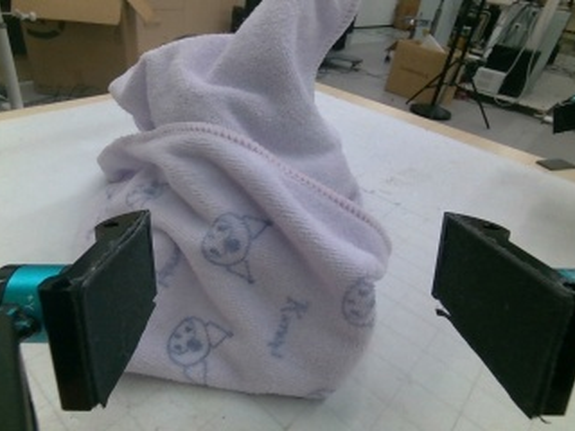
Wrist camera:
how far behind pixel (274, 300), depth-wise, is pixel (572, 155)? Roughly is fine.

approximately 214 cm

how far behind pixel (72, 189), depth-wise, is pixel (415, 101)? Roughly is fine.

approximately 250 cm

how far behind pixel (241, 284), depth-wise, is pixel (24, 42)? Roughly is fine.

approximately 180 cm

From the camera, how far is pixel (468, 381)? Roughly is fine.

approximately 18 cm

